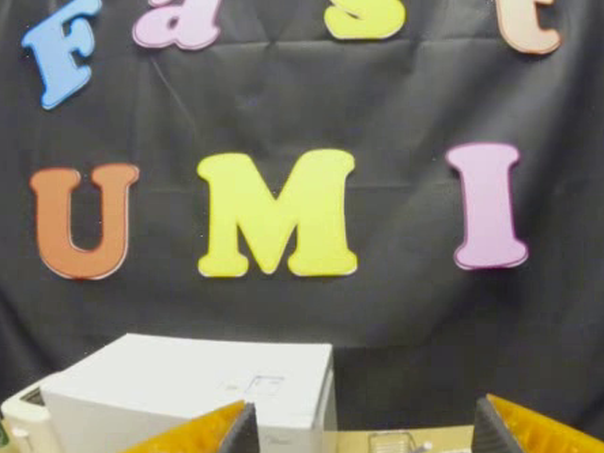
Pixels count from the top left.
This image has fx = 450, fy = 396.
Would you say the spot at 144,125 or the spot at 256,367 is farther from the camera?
the spot at 144,125
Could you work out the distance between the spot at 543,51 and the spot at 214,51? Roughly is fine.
approximately 796 mm
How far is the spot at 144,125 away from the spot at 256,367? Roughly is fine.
approximately 689 mm
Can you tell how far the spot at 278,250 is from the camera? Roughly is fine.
approximately 985 mm
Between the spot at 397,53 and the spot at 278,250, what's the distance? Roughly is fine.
approximately 587 mm
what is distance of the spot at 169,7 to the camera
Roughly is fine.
approximately 963 mm
